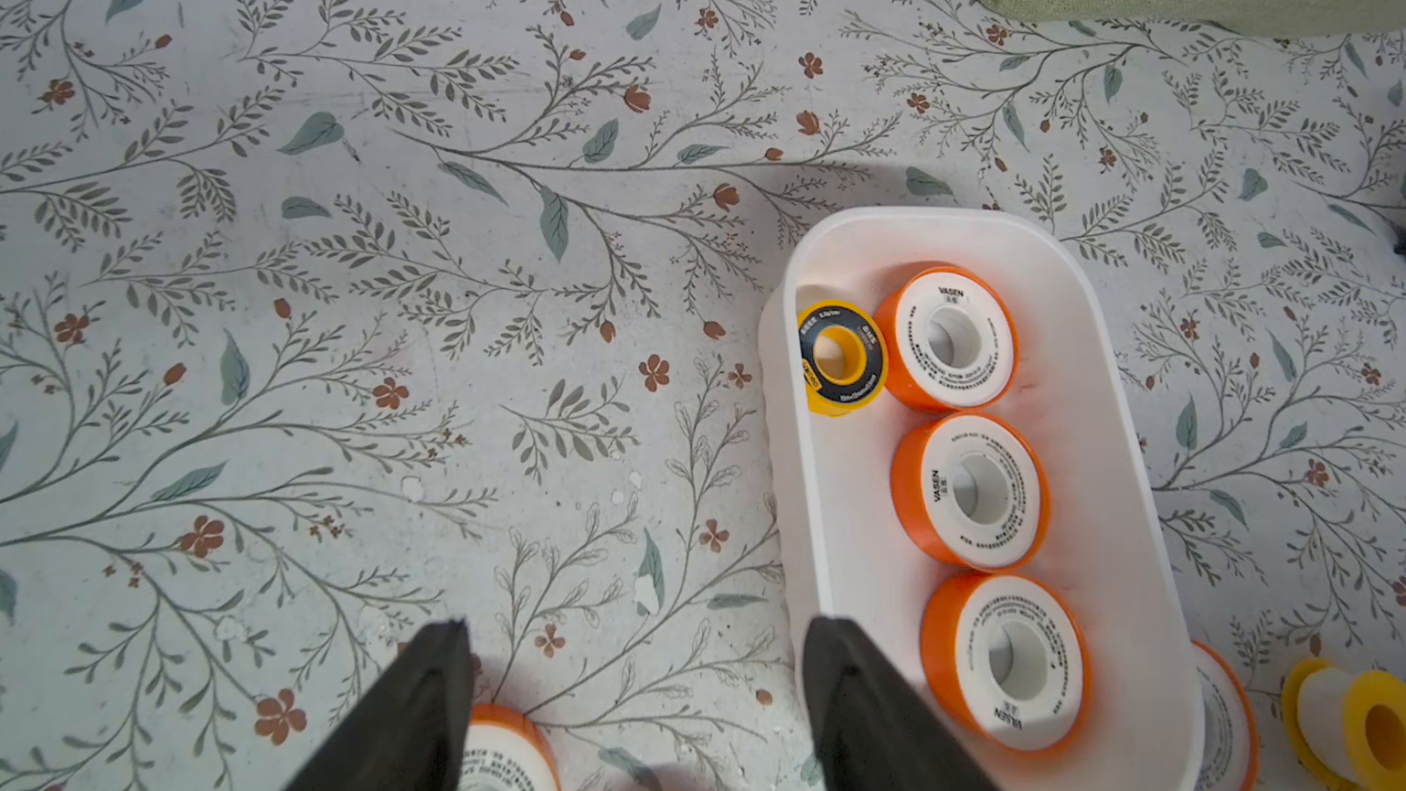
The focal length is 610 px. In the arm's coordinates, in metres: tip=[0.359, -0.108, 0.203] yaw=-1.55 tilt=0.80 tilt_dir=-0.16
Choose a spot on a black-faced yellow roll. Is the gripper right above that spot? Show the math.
Black-faced yellow roll: at (839, 336)
Going straight down, the gripper lands at: (577, 563)
Offset right in the image ≈ 0.131 m
Offset up in the image ≈ 0.102 m
Image right, in the arm's axes = (cos(yaw), sin(yaw)) = (cos(-1.55), sin(-1.55)) = (0.021, -1.000)
Image up, in the arm's axes = (-sin(yaw), cos(yaw)) = (1.000, 0.021)
Move = offset right * image right + offset up * image up = 0.131 * (0.021, -1.000) + 0.102 * (1.000, 0.021) = (0.105, -0.129) m
New position = tip + move = (0.359, -0.108) + (0.105, -0.129) = (0.464, -0.237) m
Distance to move = sqrt(0.105^2 + (-0.129)^2) = 0.166 m
Lined up (within 0.02 m)? 0.166 >= 0.02, so no
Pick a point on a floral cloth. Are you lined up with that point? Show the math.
Floral cloth: at (340, 144)
Going straight down, the gripper lands at: (577, 563)
Offset right in the image ≈ -0.125 m
Offset up in the image ≈ 0.186 m
Image right, in the arm's axes = (cos(yaw), sin(yaw)) = (cos(-1.55), sin(-1.55)) = (0.021, -1.000)
Image up, in the arm's axes = (-sin(yaw), cos(yaw)) = (1.000, 0.021)
Move = offset right * image right + offset up * image up = -0.125 * (0.021, -1.000) + 0.186 * (1.000, 0.021) = (0.183, 0.129) m
New position = tip + move = (0.359, -0.108) + (0.183, 0.129) = (0.542, 0.021) m
Distance to move = sqrt(0.183^2 + 0.129^2) = 0.224 m
Lined up (within 0.02 m)? 0.224 >= 0.02, so no
